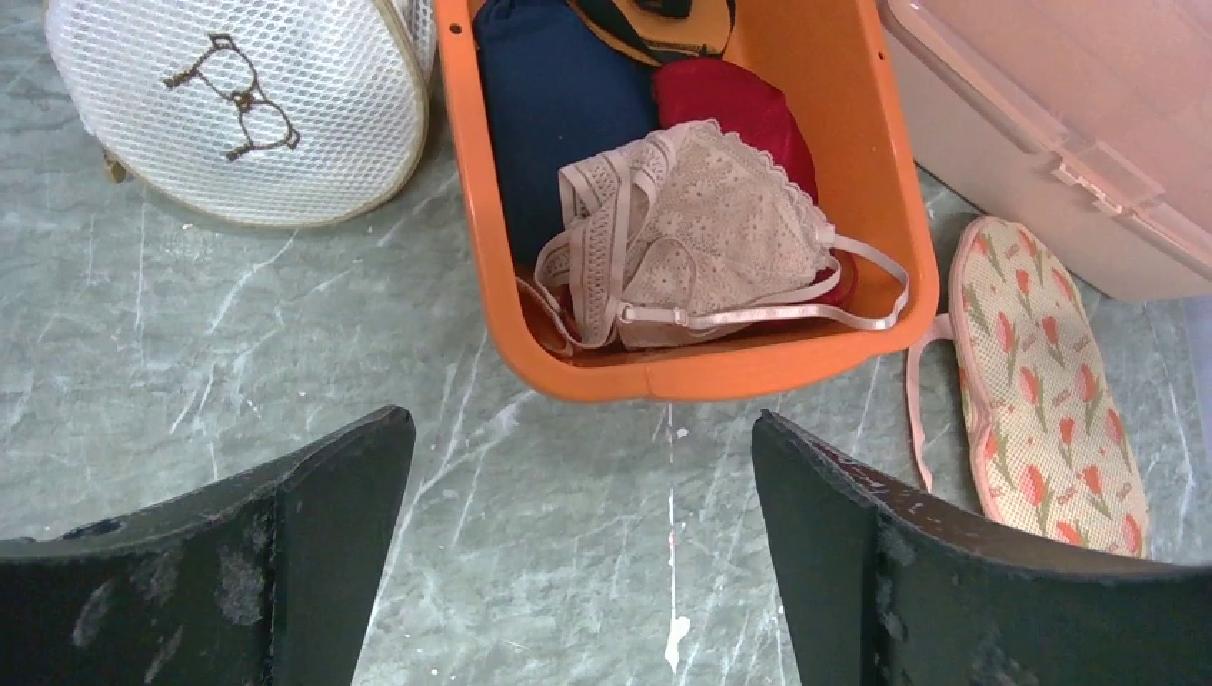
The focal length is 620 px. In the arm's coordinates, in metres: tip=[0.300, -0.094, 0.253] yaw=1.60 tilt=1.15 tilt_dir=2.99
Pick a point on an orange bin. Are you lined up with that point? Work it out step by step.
Orange bin: at (745, 372)
Spot straight below the gripper: (449, 460)
Gap right in the image ≈ 0.132 m
Gap up in the image ≈ 0.044 m
Image right, in the arm's axes = (cos(yaw), sin(yaw)) = (cos(1.60), sin(1.60)) = (-0.029, 1.000)
Image up, in the arm's axes = (-sin(yaw), cos(yaw)) = (-1.000, -0.029)
Move = gap right × image right + gap up × image up = 0.132 × (-0.029, 1.000) + 0.044 × (-1.000, -0.029) = (-0.048, 0.131) m
New position = tip + move = (0.300, -0.094) + (-0.048, 0.131) = (0.252, 0.037) m
Length of the move = √((-0.048)² + 0.131²) = 0.140 m
Lined up (within 0.02 m)? 0.140 ≥ 0.02, so no
